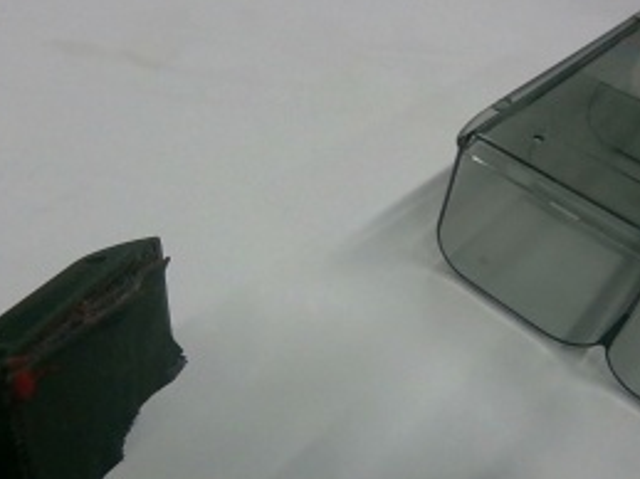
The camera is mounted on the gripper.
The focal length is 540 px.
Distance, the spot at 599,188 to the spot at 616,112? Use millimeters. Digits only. 66
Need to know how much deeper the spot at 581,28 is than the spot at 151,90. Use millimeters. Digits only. 96
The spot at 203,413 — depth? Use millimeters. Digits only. 138
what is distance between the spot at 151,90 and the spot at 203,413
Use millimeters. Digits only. 154
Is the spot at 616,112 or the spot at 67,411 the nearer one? spot at 67,411
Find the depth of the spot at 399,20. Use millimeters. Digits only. 314
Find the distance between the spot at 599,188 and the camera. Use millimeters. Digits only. 210
